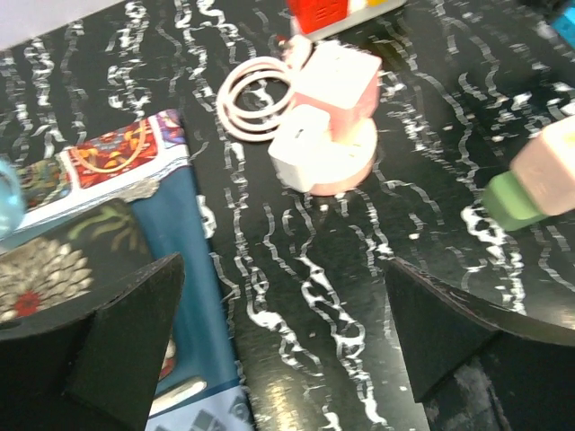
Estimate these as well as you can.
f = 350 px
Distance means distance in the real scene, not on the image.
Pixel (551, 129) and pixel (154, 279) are 11.2 inches apart.
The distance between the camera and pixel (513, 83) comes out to 14.5 inches.
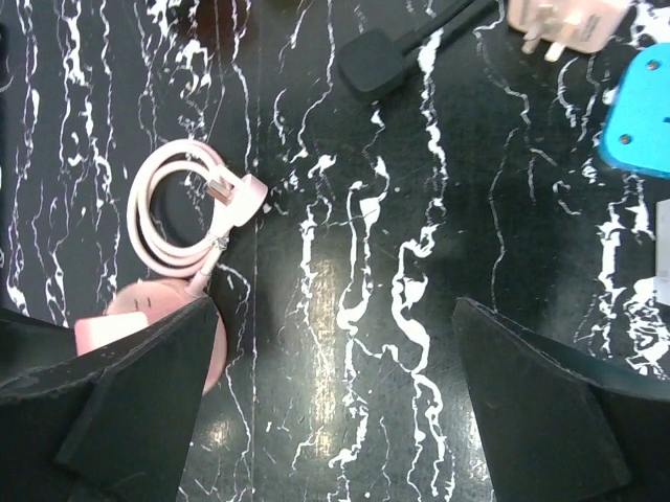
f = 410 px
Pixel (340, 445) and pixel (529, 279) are 6.8 inches apart.
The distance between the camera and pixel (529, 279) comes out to 9.8 inches.
